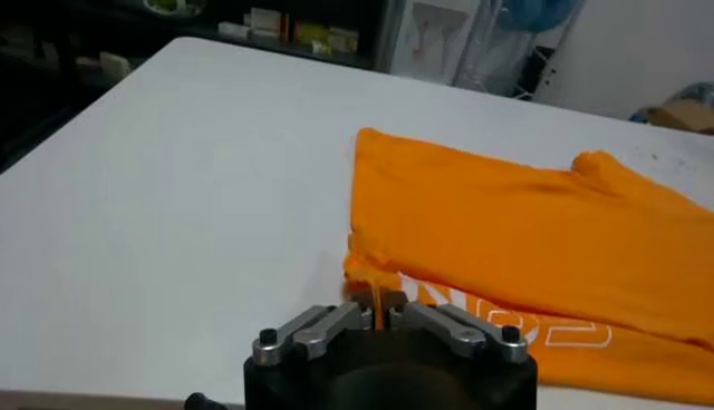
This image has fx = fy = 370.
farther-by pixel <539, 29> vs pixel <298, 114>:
100.1 cm
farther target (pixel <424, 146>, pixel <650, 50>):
Pixel <650, 50>
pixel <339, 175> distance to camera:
41.6 cm
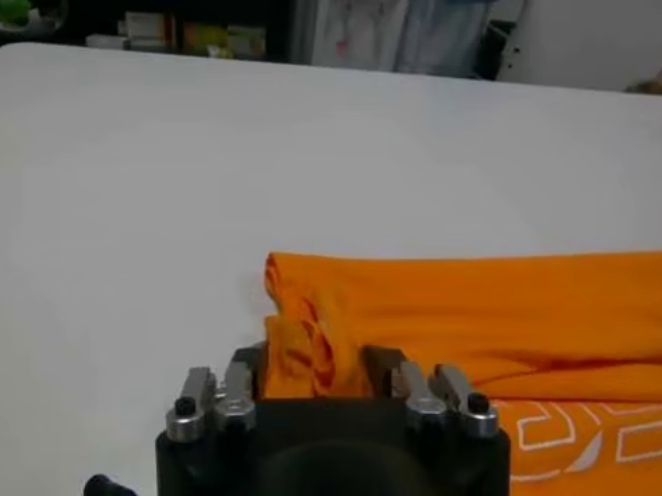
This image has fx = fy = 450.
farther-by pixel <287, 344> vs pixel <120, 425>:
6.3 cm
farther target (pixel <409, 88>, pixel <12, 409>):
Pixel <409, 88>
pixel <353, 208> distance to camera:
35.1 cm
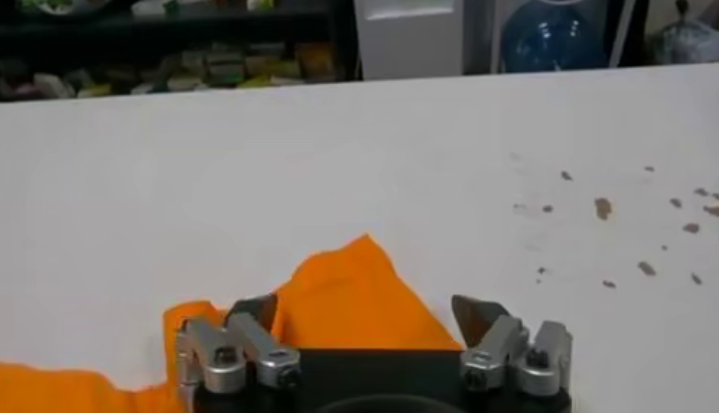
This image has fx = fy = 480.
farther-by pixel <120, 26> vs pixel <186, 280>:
124.2 cm
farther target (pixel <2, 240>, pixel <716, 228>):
Pixel <2, 240>
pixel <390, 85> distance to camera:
39.1 cm
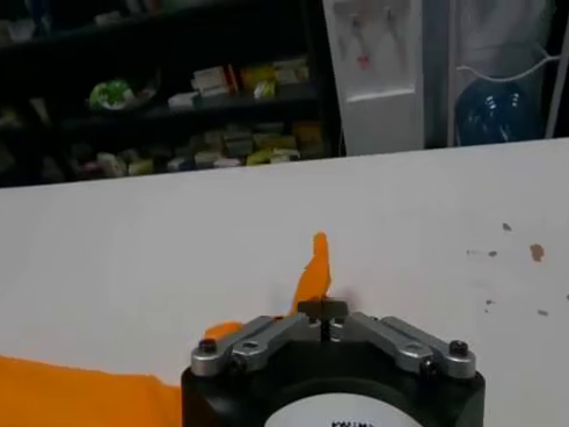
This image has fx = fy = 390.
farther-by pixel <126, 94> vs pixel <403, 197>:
132.5 cm
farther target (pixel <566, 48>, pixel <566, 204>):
Pixel <566, 48>
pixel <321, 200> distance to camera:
37.3 cm
